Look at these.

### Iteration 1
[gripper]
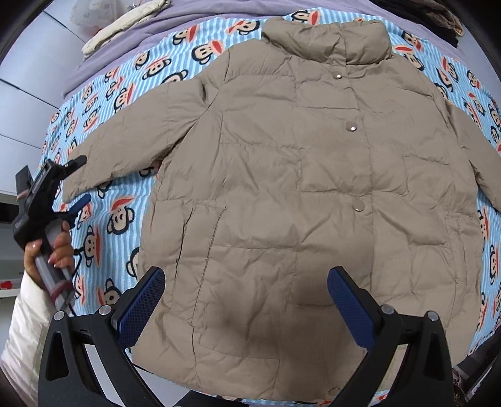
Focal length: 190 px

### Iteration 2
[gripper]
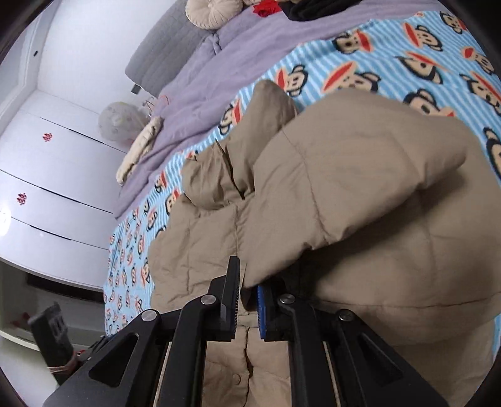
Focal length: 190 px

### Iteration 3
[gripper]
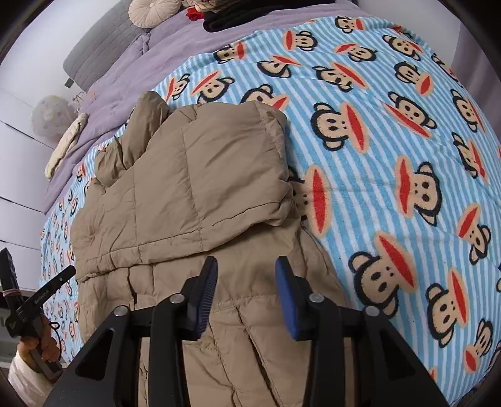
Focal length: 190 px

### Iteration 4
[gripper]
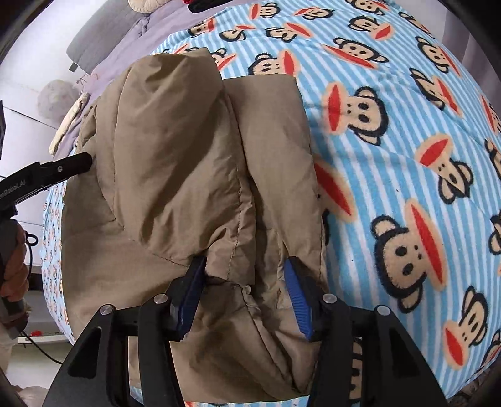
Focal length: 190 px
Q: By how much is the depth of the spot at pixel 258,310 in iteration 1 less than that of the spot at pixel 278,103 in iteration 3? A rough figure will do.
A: 5 cm
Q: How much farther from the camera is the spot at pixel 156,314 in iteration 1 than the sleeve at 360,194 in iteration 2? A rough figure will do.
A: 14 cm
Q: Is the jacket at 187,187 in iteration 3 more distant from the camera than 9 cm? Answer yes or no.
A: Yes
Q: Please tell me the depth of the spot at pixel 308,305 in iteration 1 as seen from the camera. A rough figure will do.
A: 18 cm
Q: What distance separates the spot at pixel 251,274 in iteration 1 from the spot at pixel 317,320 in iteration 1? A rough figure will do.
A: 9 cm
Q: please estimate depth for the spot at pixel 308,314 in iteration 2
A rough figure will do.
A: 7 cm
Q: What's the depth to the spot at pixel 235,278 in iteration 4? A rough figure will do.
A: 11 cm
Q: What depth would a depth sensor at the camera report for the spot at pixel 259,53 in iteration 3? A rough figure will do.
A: 28 cm
